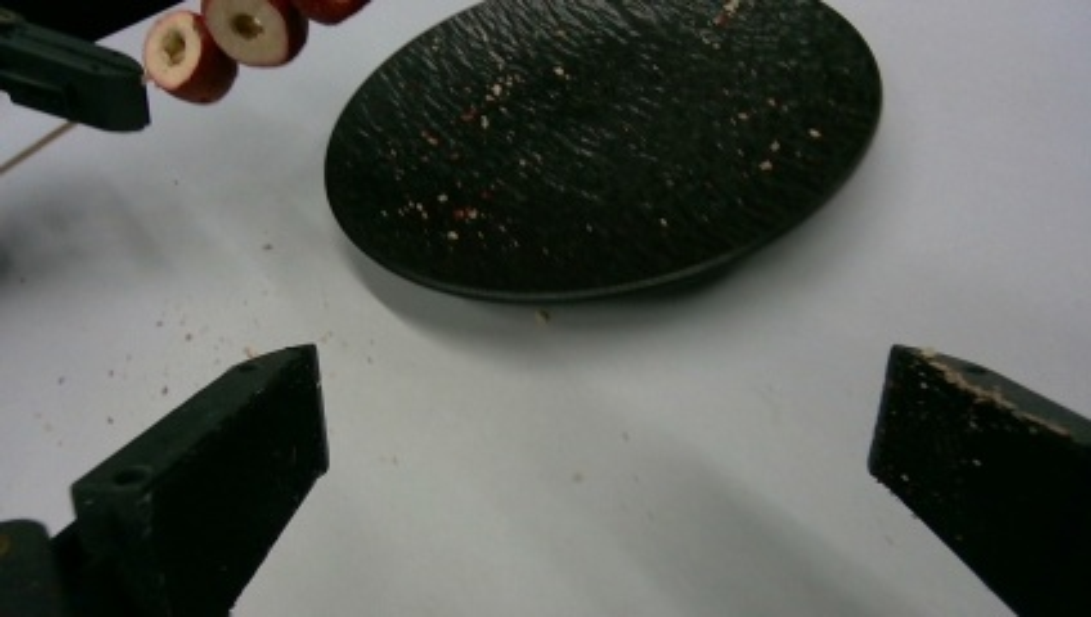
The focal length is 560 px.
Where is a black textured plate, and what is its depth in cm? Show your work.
Pixel: (585, 145)
Edges: (330, 150), (863, 150)
Size in pixels = 863 - 330 = 533 px
Real size ≈ 19.2 cm
Distance = focal length * real size / size in pixels = 560 * 19.2 / 533 = 20.2 cm
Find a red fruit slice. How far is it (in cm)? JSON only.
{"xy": [191, 70], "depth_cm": 18.4}
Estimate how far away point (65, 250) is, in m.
0.260
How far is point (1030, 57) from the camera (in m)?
0.211
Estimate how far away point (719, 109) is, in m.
0.209
